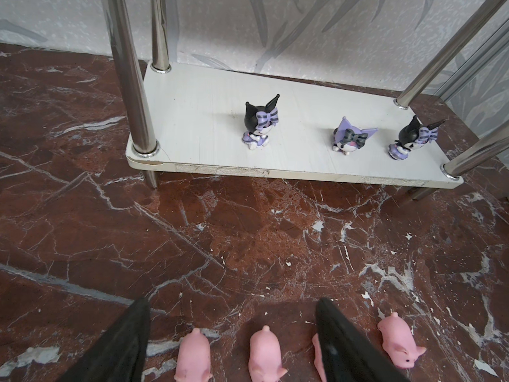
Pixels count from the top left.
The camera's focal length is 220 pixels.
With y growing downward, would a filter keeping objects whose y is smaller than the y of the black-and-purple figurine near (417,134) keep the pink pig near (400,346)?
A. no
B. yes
A
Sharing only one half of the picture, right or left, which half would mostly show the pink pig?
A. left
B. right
B
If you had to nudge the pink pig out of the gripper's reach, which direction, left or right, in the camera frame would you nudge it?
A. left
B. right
B
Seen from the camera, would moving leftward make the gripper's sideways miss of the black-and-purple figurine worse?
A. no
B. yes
B
